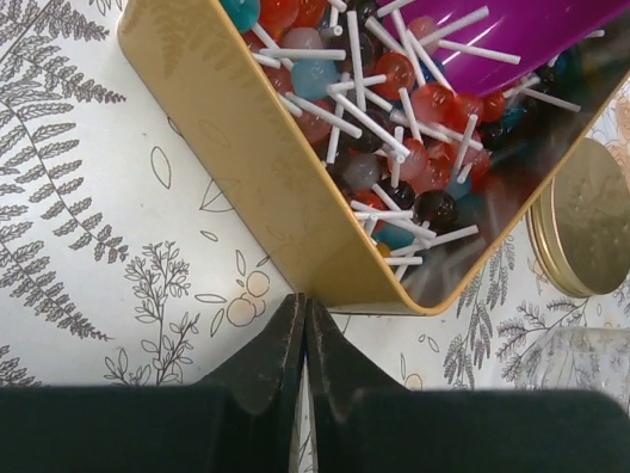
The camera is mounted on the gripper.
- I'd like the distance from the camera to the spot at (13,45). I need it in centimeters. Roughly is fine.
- 12cm
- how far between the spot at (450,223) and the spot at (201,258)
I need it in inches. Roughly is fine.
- 3in
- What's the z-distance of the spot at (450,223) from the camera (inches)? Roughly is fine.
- 6in
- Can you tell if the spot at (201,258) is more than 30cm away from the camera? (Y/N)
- N
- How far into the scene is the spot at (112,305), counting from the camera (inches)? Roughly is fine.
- 5in
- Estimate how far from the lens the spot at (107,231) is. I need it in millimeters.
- 127mm
